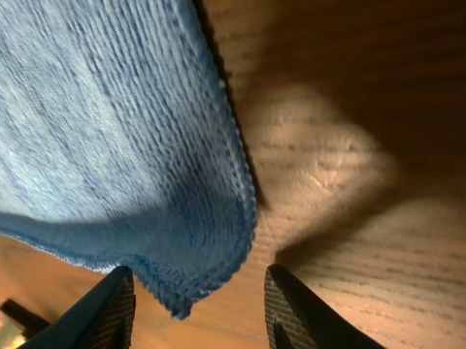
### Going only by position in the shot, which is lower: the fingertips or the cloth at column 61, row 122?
The fingertips.

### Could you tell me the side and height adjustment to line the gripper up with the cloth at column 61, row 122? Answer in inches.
1.8 inches left and 1.7 inches up.

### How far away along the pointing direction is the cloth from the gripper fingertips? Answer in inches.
1.3 inches.

